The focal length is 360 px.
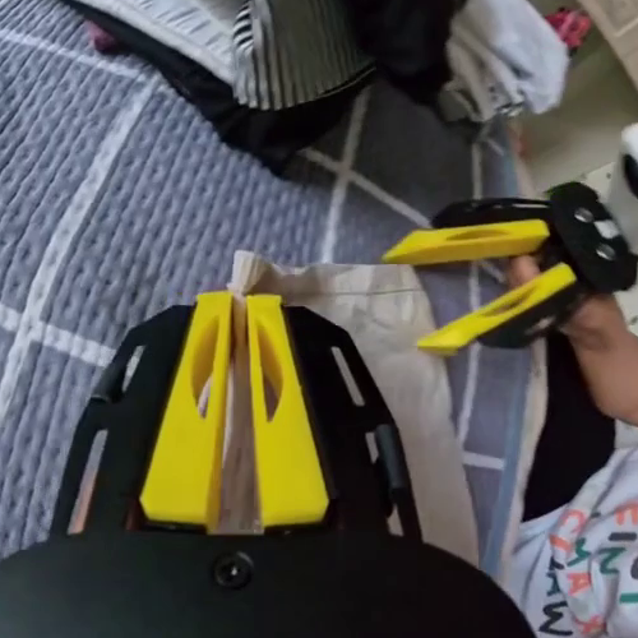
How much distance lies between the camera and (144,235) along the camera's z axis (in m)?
0.171

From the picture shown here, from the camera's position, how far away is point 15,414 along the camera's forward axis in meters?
0.125

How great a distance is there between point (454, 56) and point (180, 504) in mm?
422

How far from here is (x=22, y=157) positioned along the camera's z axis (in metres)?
0.139

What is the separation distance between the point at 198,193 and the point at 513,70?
0.362 meters

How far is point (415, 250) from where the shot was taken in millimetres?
238

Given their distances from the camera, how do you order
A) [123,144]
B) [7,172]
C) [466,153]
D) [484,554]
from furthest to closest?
1. [466,153]
2. [484,554]
3. [123,144]
4. [7,172]

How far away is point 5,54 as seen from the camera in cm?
13.2

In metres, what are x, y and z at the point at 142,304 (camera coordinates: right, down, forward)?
(-0.088, -0.007, 0.165)

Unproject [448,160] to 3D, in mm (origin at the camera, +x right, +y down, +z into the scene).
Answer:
(131, -149, 322)

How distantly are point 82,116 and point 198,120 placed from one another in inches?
2.88

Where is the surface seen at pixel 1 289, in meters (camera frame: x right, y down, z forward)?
(-0.152, -0.013, 0.129)

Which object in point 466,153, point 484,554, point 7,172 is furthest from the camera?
point 466,153

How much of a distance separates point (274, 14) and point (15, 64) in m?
0.181

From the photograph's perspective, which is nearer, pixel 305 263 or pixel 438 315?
pixel 305 263

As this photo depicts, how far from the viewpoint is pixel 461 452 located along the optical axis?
0.259 metres

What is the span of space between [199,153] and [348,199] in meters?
0.107

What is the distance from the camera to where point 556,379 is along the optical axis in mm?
362

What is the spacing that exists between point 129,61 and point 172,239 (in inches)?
5.31

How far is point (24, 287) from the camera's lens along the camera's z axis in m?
0.135

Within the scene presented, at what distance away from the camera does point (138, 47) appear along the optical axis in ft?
0.527

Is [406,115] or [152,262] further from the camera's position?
[406,115]

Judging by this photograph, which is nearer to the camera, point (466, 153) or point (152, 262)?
point (152, 262)
